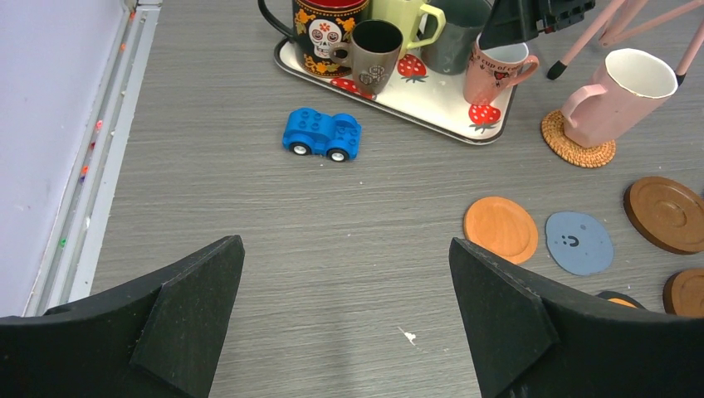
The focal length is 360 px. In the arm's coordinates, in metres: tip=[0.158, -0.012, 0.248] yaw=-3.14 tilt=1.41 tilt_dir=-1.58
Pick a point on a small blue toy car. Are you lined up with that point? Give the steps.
Small blue toy car: at (319, 134)
Spot straight below the gripper: (327, 341)
Offset right in the image ≈ -0.020 m
Offset up in the image ≈ 0.232 m
Image right, in the arm's axes = (cos(yaw), sin(yaw)) = (cos(-3.14), sin(-3.14)) = (-1.000, -0.002)
Image up, in the arm's axes = (-sin(yaw), cos(yaw)) = (0.002, -1.000)
Move = offset right · image right + offset up · image up = -0.020 · (-1.000, -0.002) + 0.232 · (0.002, -1.000) = (0.020, -0.232) m
Target = tip + move = (0.158, -0.012) + (0.020, -0.232) = (0.178, -0.244) m
Length of the move = √(0.020² + (-0.232)²) = 0.233 m
Lined up (within 0.02 m)? 0.233 ≥ 0.02, so no
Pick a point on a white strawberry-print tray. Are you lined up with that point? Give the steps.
White strawberry-print tray: at (421, 97)
Spot straight below the gripper: (327, 341)
Offset right in the image ≈ 0.126 m
Offset up in the image ≈ 0.340 m
Image right, in the arm's axes = (cos(yaw), sin(yaw)) = (cos(-3.14), sin(-3.14)) = (-1.000, -0.002)
Image up, in the arm's axes = (-sin(yaw), cos(yaw)) = (0.002, -1.000)
Move = offset right · image right + offset up · image up = 0.126 · (-1.000, -0.002) + 0.340 · (0.002, -1.000) = (-0.125, -0.340) m
Target = tip + move = (0.158, -0.012) + (-0.125, -0.340) = (0.033, -0.352) m
Length of the move = √((-0.125)² + (-0.340)²) = 0.362 m
Lined up (within 0.02 m)? 0.362 ≥ 0.02, so no
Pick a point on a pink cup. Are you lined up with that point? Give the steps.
Pink cup: at (602, 119)
Spot straight below the gripper: (327, 341)
Offset right in the image ≈ 0.332 m
Offset up in the image ≈ 0.253 m
Image right, in the arm's axes = (cos(yaw), sin(yaw)) = (cos(-3.14), sin(-3.14)) = (-1.000, -0.002)
Image up, in the arm's axes = (-sin(yaw), cos(yaw)) = (0.002, -1.000)
Move = offset right · image right + offset up · image up = 0.332 · (-1.000, -0.002) + 0.253 · (0.002, -1.000) = (-0.331, -0.254) m
Target = tip + move = (0.158, -0.012) + (-0.331, -0.254) = (-0.173, -0.266) m
Length of the move = √((-0.331)² + (-0.254)²) = 0.417 m
Lined up (within 0.02 m)? 0.417 ≥ 0.02, so no
